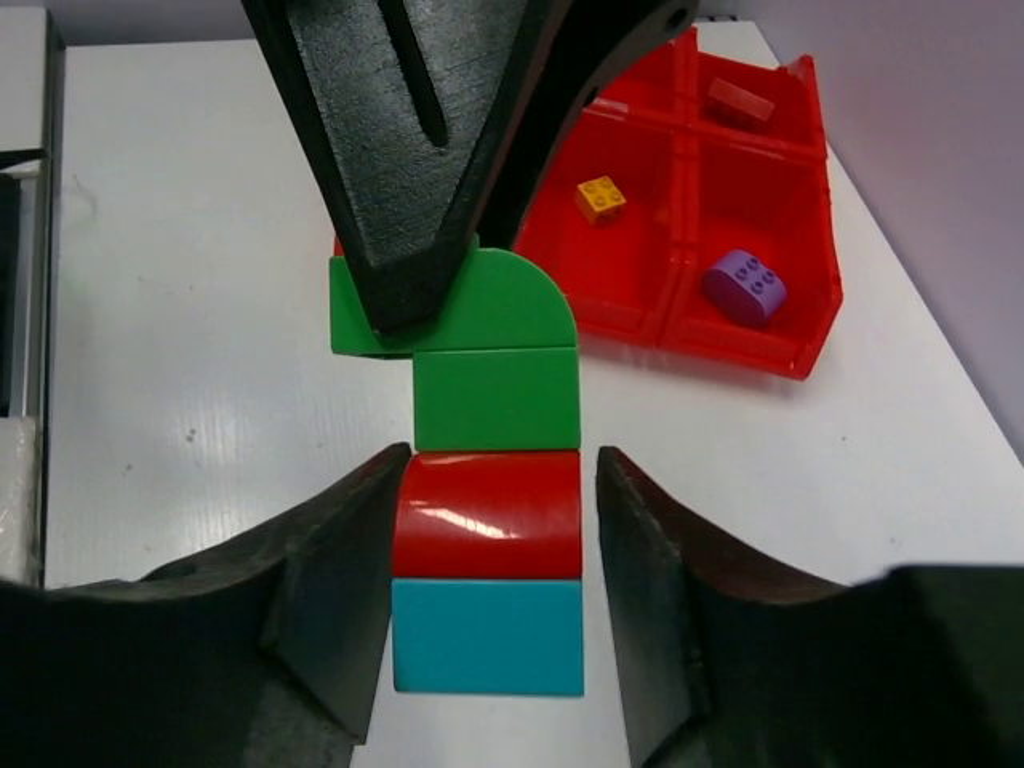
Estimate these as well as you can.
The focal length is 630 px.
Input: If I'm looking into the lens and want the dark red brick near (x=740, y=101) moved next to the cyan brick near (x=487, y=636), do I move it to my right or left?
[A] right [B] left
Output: A
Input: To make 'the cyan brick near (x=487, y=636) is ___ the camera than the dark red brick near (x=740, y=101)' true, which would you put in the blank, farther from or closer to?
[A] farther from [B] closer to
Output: B
